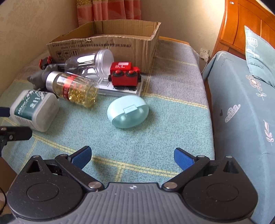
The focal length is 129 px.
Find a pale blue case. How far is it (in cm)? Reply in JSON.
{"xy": [128, 112], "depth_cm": 16.7}
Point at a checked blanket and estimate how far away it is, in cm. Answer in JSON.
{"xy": [146, 138], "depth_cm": 17.1}
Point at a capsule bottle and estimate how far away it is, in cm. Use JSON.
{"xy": [76, 87], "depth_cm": 17.2}
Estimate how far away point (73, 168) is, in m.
0.070
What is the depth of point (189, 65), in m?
0.292
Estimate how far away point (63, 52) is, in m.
0.237
